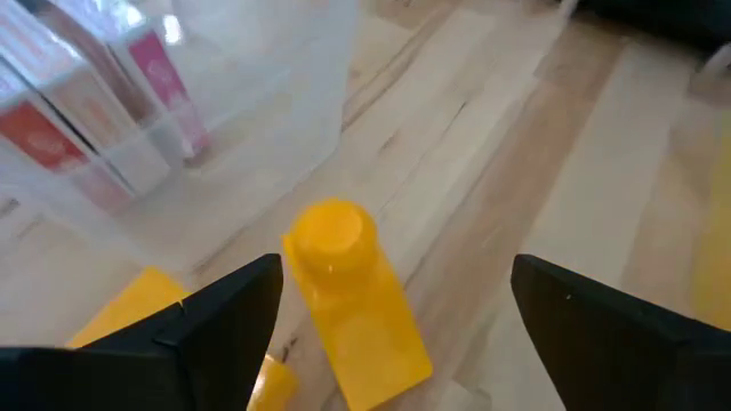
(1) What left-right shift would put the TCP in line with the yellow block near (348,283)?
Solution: Left: 1.6 cm.
